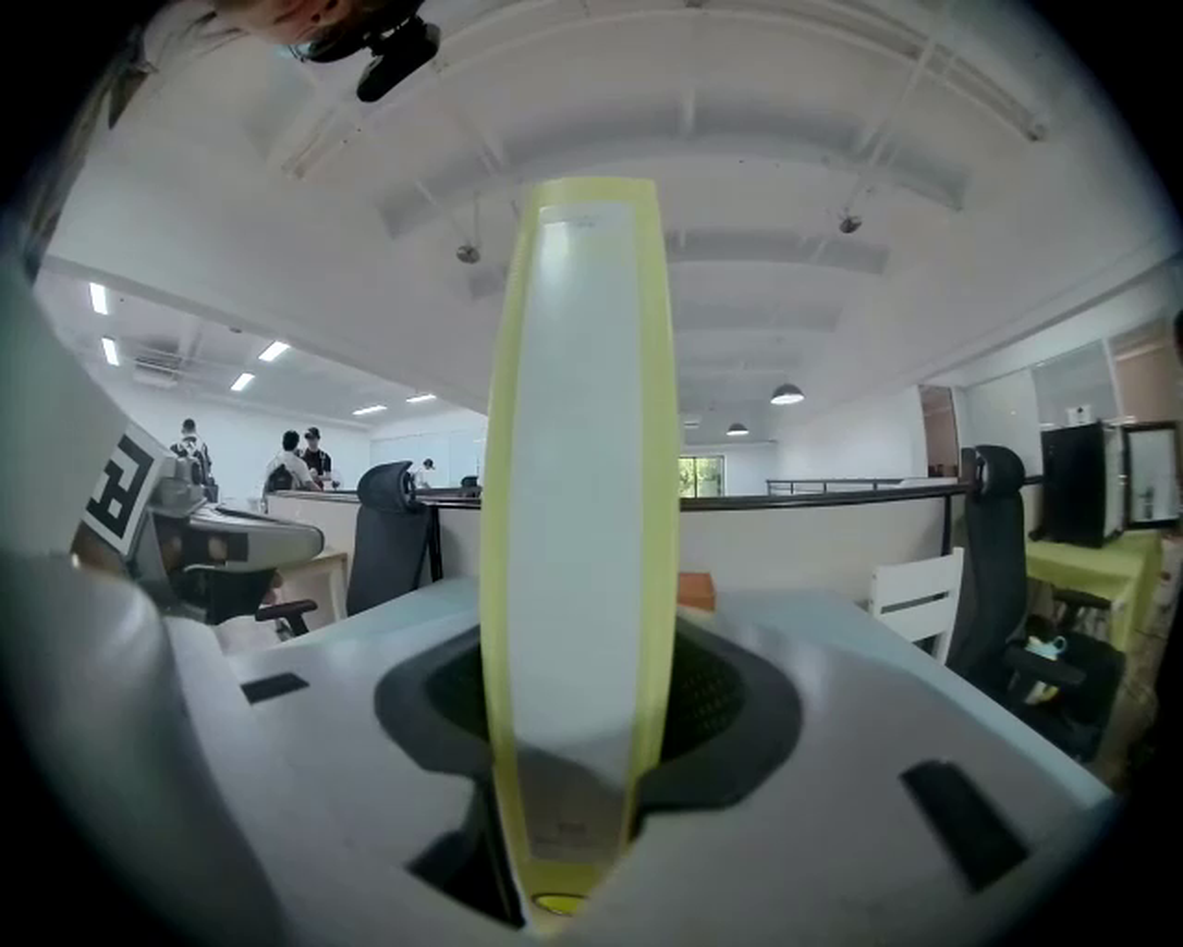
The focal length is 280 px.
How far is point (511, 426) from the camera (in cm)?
6.0
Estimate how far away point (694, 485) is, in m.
6.34
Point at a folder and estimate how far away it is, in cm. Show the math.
Position in the image: (573, 463)
Endpoints: (481, 547), (677, 553)
Size in the image = sqrt((677 - 481)^2 + (553 - 547)^2) = 196 px
Actual size ≈ 4.3 cm
Distance = focal length * actual size / size in the image = 280 * 4.3 / 196 = 6.1 cm
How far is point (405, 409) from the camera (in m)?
5.77
